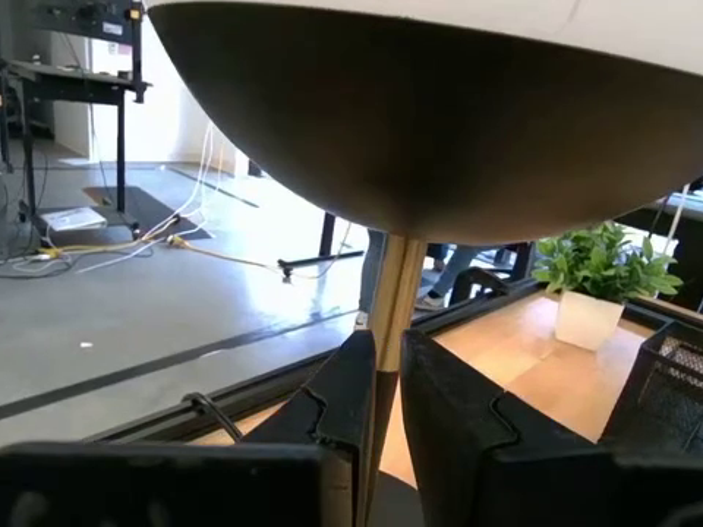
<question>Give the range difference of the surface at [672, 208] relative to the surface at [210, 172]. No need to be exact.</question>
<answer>Roughly -4.08 meters.</answer>
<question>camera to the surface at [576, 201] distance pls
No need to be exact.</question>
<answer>Roughly 0.09 meters.</answer>
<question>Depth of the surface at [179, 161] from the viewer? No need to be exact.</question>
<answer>Roughly 4.87 meters.</answer>
